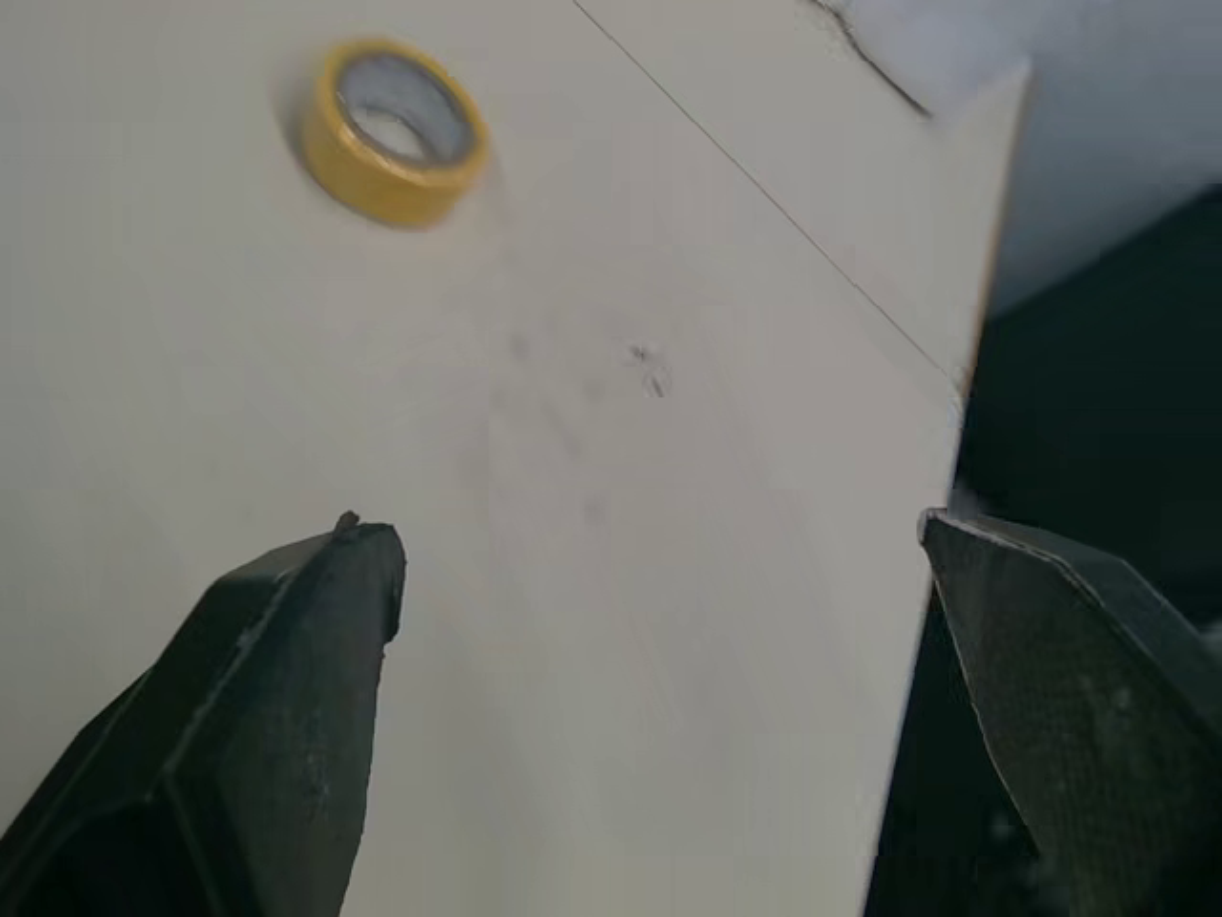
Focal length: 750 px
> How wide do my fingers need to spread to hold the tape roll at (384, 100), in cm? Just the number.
4.4
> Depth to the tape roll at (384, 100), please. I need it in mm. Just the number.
198
